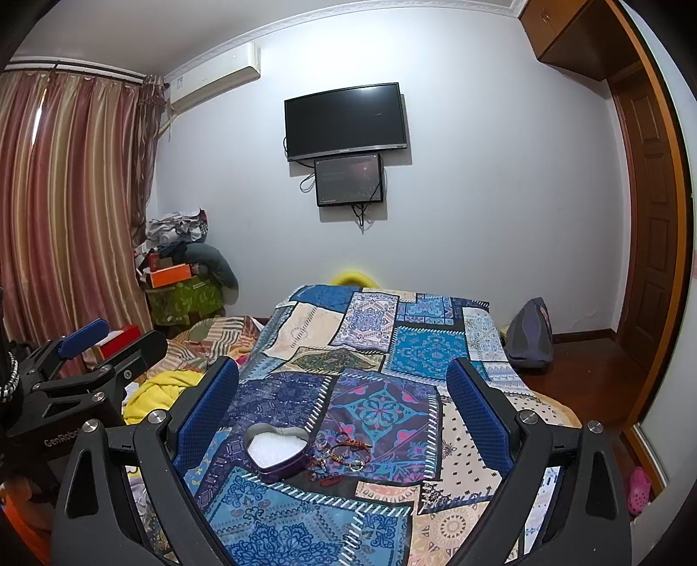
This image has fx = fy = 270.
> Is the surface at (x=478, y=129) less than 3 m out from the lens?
Yes
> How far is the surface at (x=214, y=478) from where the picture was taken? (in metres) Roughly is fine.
0.3 m
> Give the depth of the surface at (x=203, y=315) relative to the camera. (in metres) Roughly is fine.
1.7 m
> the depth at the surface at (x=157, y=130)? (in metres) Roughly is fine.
1.7 m
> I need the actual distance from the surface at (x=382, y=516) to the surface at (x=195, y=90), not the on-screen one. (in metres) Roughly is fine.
2.5 m
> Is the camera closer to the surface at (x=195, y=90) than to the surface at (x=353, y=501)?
No
